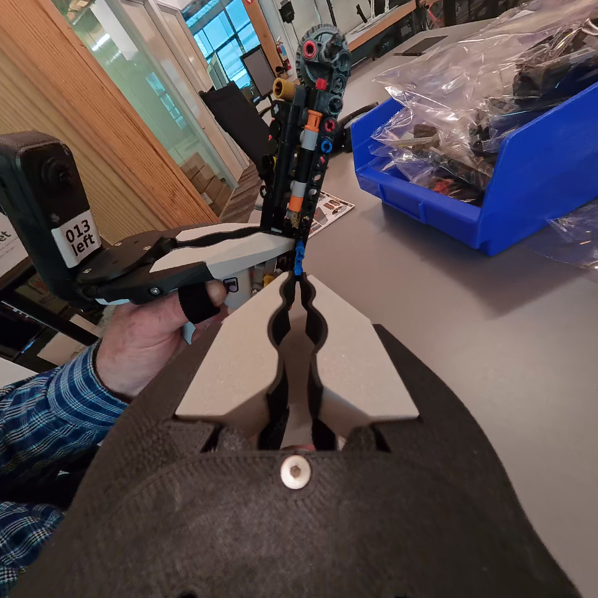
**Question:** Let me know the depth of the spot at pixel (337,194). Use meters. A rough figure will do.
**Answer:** 0.44m

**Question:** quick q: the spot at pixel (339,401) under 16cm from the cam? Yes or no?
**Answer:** Yes

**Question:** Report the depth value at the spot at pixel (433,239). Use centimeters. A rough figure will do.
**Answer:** 26cm

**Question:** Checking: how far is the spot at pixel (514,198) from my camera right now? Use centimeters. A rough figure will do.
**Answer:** 17cm

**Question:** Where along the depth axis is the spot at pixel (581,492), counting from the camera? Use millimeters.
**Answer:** 115mm

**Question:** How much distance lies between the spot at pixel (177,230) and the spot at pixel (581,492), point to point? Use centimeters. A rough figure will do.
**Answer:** 30cm

